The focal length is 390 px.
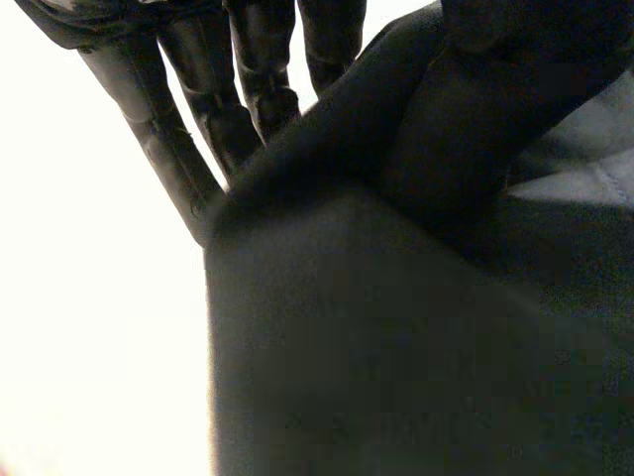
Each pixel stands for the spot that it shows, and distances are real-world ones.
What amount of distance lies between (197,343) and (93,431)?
0.721 ft

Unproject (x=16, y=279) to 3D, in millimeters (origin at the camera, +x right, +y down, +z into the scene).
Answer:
(-513, 64, 655)

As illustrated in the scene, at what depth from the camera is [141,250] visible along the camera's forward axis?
70.1 cm

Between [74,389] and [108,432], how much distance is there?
9.5 centimetres

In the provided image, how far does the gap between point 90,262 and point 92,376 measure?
19.7 cm

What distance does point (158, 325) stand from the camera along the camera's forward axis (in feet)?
2.305

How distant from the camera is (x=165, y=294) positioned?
0.710m

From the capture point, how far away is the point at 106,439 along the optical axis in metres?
0.663

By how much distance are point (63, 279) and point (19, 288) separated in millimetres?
68

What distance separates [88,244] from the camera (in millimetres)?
681

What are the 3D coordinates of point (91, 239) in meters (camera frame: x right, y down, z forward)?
(-0.400, -0.003, 0.682)

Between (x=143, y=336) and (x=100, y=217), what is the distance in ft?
0.739

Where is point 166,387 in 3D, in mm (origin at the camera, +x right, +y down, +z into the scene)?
(-271, 262, 695)

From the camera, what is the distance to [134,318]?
69.3cm

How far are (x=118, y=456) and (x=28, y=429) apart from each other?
0.489 ft

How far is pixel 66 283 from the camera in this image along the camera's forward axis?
0.673 m

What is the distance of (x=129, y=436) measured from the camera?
67.2cm

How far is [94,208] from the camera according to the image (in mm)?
684
